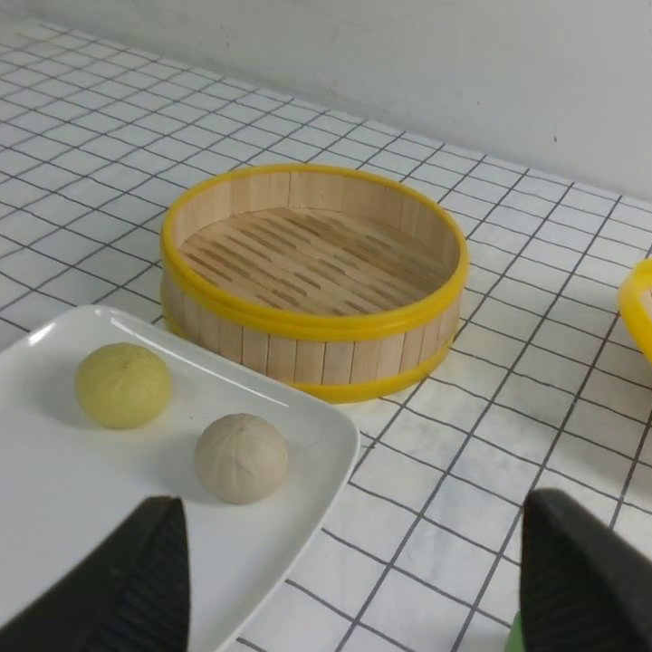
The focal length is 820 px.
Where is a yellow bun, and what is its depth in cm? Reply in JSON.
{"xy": [124, 374], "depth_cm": 48.6}
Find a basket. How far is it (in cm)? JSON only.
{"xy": [317, 254], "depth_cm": 64.1}
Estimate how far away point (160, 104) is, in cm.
92.6
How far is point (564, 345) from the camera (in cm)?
61.6
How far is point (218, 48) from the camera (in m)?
1.006
